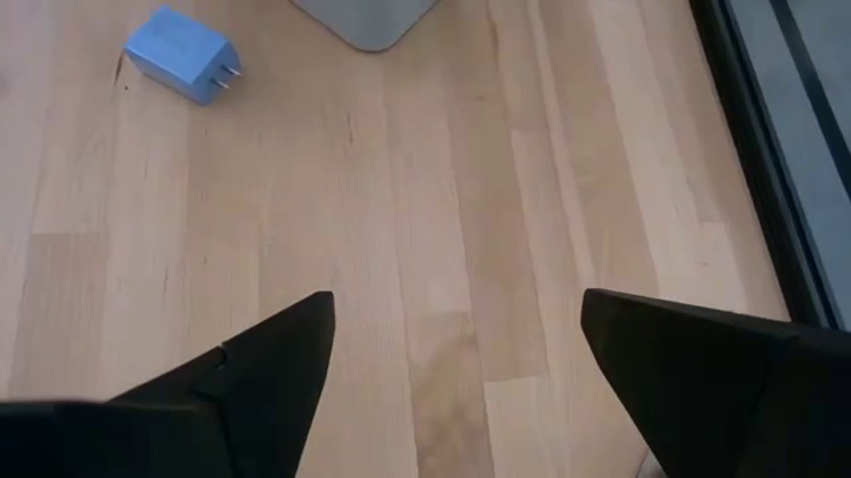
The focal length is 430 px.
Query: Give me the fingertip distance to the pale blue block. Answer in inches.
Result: I estimate 11.6 in.
